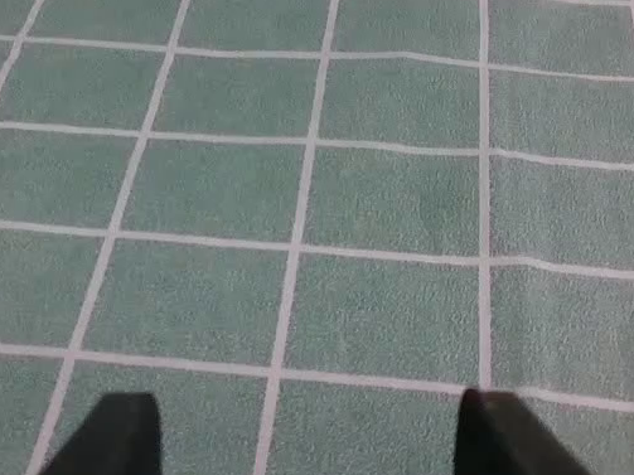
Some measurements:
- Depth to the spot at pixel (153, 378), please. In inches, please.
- Around 10.4 in.
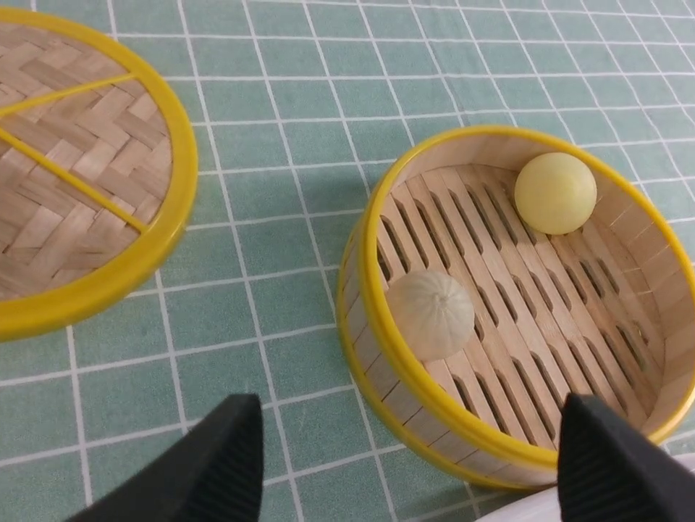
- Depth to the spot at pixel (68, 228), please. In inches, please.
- Around 13.7 in.
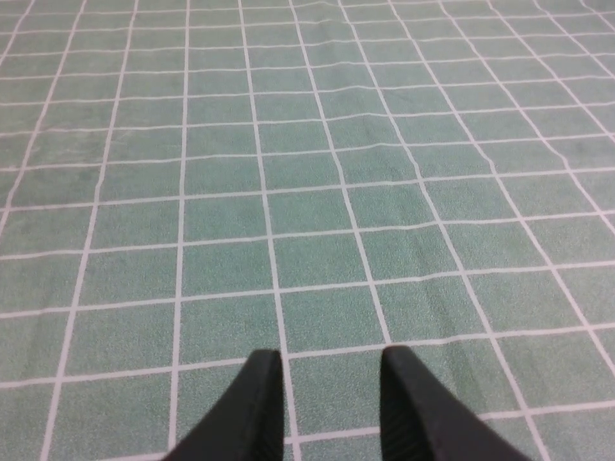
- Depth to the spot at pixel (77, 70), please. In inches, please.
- Around 18.0 in.
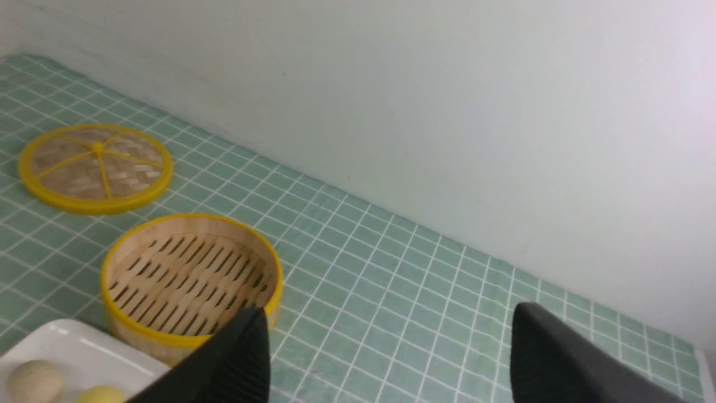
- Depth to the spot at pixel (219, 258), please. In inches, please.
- Around 29.0 in.
